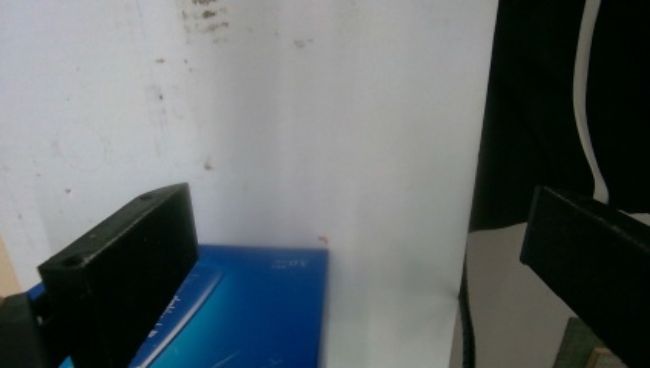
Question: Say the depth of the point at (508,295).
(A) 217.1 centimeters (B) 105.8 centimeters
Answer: (B)

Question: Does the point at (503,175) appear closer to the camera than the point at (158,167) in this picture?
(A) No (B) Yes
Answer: (A)

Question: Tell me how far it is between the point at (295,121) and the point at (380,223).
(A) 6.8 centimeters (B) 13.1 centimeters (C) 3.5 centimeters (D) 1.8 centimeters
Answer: (B)

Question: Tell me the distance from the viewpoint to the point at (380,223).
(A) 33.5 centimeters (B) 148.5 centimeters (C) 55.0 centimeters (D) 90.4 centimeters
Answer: (A)

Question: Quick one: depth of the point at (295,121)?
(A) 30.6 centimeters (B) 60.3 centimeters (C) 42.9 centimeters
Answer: (A)

